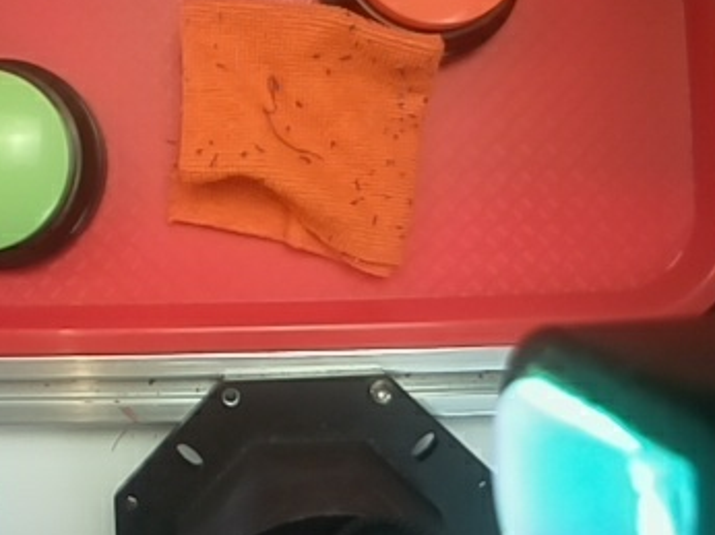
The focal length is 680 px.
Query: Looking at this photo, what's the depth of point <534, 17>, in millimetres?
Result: 299 millimetres
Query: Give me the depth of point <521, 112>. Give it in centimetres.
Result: 30.0 centimetres
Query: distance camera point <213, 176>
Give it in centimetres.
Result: 25.3 centimetres
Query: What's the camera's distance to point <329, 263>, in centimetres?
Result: 28.6 centimetres
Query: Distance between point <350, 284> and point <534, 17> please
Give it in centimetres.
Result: 14.1 centimetres
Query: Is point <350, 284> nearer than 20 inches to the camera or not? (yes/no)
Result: yes
